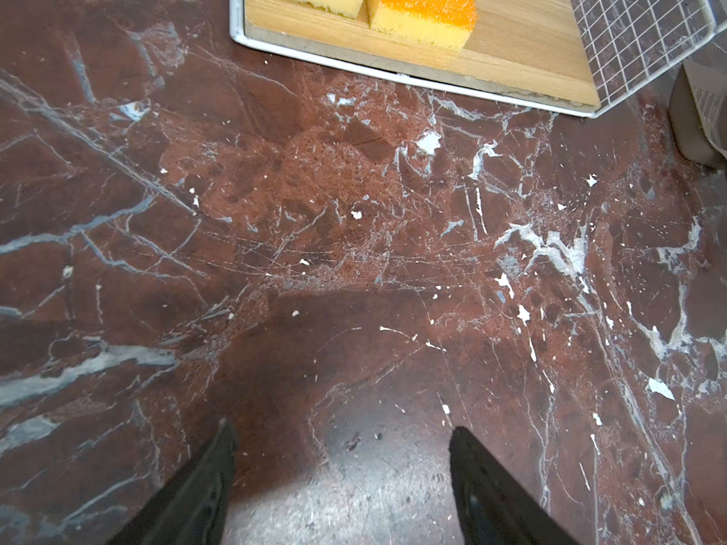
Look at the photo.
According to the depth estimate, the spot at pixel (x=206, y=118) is 158 millimeters from the camera.
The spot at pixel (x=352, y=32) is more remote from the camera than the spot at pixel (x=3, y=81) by 64 millimeters.
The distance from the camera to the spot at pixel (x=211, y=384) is 134 millimeters.
